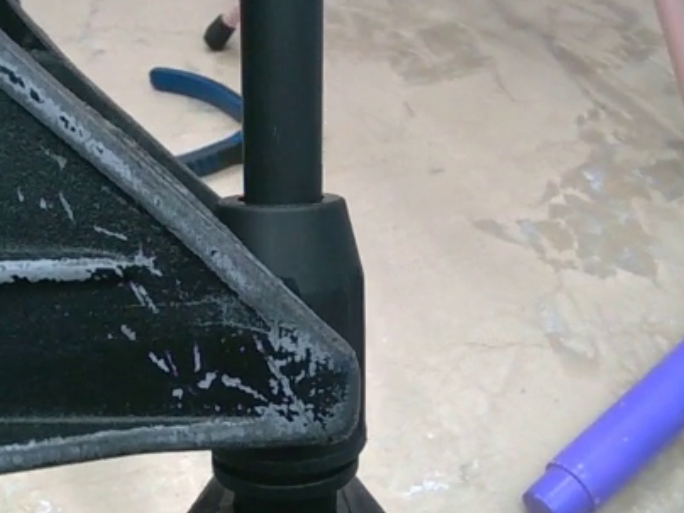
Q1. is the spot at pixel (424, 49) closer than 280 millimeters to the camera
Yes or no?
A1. No.

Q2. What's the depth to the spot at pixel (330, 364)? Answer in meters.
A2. 0.096 meters.

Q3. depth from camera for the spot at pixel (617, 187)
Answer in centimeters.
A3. 52.2 centimeters.

